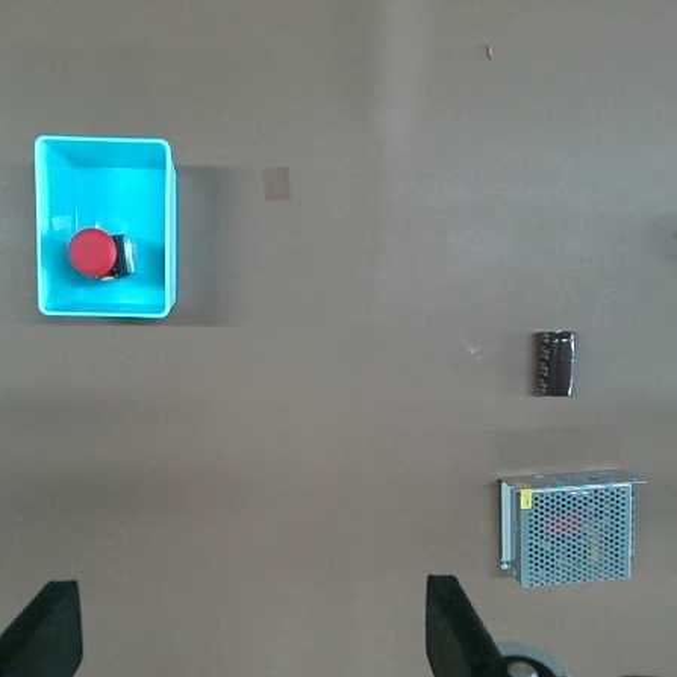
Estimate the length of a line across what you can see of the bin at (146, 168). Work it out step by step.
Physical size: about 11.4 cm
Edges: (35, 227), (176, 227)
Size in pixels = 176 - 35 = 141 px
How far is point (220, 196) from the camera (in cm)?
54.6
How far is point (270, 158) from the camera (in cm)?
54.3
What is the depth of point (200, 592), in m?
0.591
